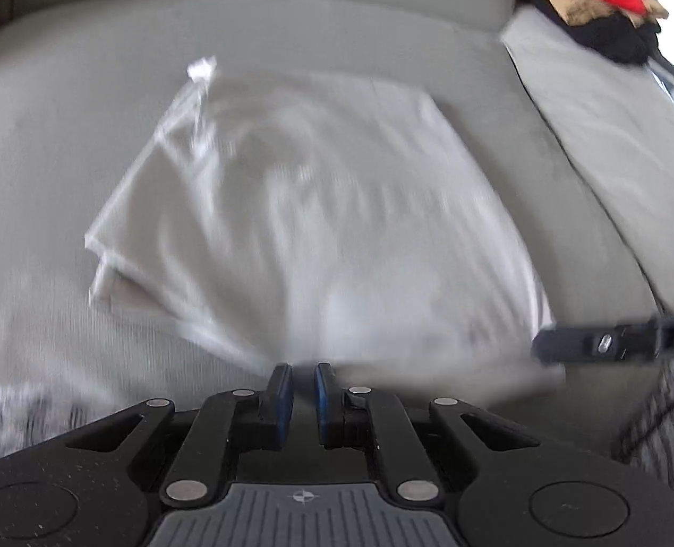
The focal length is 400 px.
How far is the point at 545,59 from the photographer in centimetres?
45.7

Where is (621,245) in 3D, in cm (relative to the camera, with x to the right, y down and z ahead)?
(25.2, -2.5, 28.2)

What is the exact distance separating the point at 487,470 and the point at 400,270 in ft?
0.466

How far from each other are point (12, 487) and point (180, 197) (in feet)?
0.558

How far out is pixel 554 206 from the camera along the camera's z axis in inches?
11.22

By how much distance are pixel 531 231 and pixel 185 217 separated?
22.6 cm

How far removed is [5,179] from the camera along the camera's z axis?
7.85 inches

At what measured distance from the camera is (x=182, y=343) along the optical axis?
0.166m

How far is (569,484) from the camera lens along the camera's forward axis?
0.185ft

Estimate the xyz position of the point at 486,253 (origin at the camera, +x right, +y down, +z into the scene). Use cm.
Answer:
(8.8, -1.2, 22.1)

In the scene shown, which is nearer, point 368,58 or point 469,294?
point 469,294

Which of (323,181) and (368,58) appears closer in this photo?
(323,181)

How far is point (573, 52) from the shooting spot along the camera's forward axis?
442mm

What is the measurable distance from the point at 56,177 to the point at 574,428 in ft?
1.161

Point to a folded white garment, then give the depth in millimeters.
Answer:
[302,203], 212 millimeters

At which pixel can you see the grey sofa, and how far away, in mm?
(10, 130), 226 mm

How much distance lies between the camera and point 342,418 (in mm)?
97

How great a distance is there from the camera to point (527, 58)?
0.478m

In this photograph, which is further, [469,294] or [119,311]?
[469,294]
